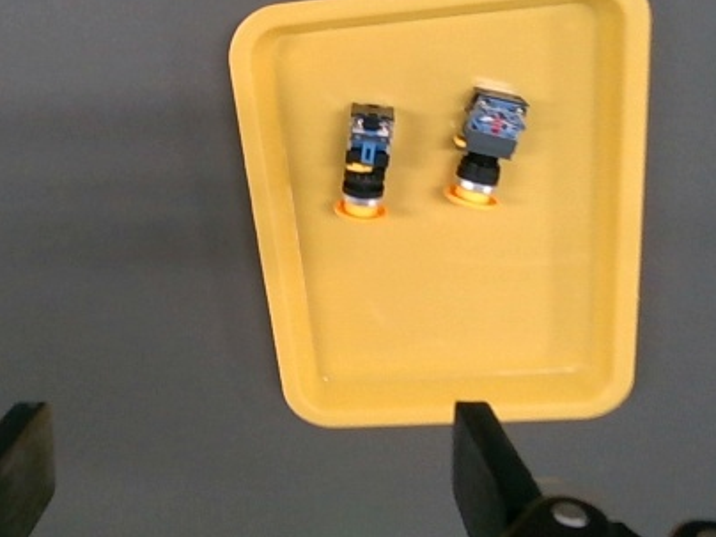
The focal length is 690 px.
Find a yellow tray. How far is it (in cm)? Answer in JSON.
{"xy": [415, 311], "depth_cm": 53.8}
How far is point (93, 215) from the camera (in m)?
0.545
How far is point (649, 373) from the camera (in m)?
0.533
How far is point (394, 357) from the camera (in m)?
0.555
